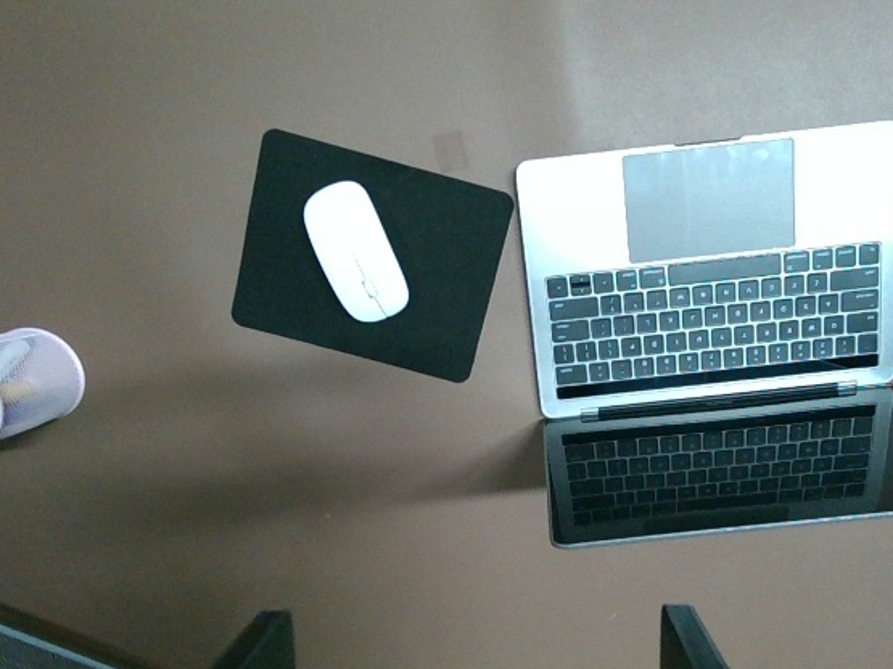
In the photo, do the fingertips sit to the right or to the left of the keyboard at 774,314? Answer: Left
Would moving right or moving left take the gripper toward the silver-grey laptop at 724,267? Answer: Right
Considering only down and up in the image, which one backs the gripper off from the silver-grey laptop? Answer: Down
